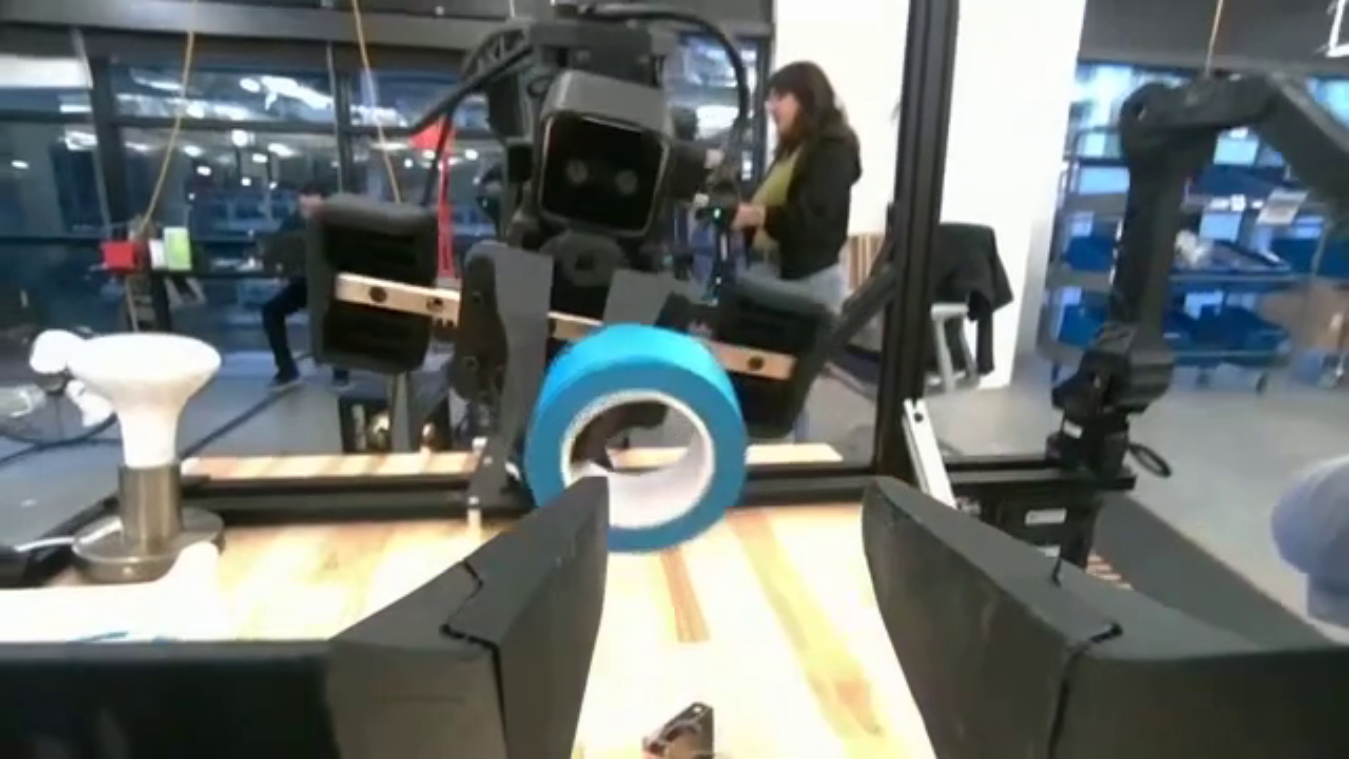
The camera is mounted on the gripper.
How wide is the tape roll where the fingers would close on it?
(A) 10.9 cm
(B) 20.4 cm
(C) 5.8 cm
(C) 5.8 cm

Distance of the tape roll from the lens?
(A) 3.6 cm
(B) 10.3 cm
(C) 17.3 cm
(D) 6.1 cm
(C) 17.3 cm

